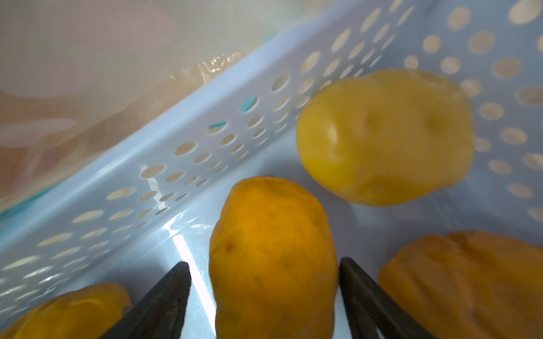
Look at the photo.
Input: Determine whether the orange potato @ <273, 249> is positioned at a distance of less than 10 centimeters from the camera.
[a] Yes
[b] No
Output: a
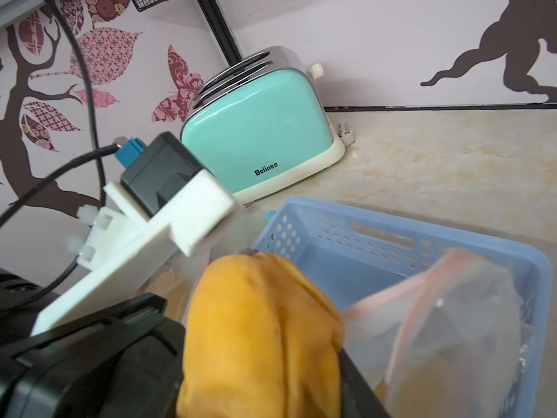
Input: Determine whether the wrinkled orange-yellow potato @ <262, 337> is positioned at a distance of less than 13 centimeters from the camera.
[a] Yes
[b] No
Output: a
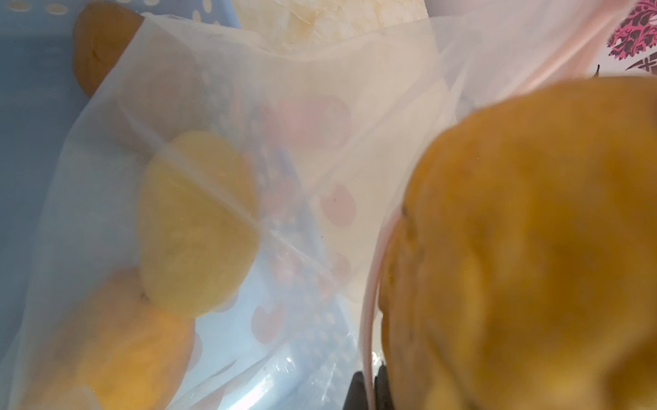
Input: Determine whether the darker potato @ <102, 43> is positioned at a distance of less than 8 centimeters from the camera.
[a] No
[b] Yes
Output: a
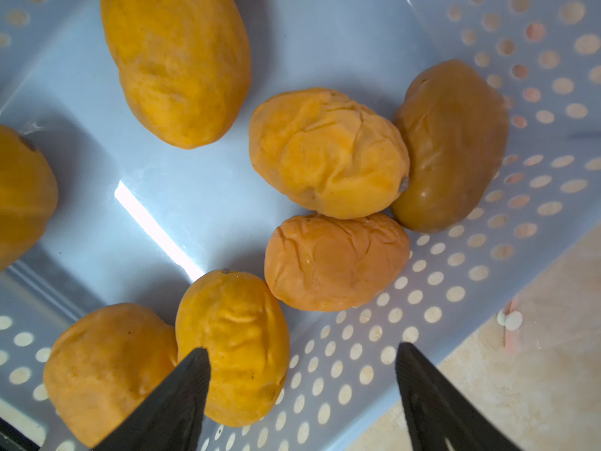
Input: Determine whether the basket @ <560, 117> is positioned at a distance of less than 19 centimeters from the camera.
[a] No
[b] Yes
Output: b
